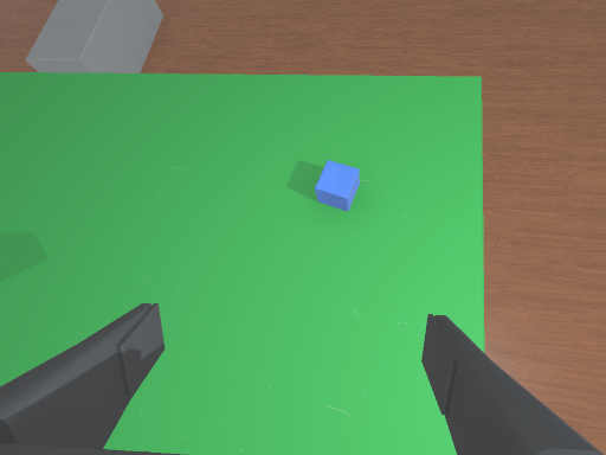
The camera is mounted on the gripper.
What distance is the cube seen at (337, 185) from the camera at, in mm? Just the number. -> 363
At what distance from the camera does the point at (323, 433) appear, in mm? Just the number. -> 316
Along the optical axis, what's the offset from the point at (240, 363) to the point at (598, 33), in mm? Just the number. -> 869
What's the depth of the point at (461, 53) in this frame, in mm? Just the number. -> 1279
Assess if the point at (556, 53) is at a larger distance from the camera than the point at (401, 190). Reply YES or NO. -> YES.
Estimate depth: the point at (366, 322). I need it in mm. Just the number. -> 345
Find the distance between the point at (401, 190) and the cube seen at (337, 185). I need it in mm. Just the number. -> 78
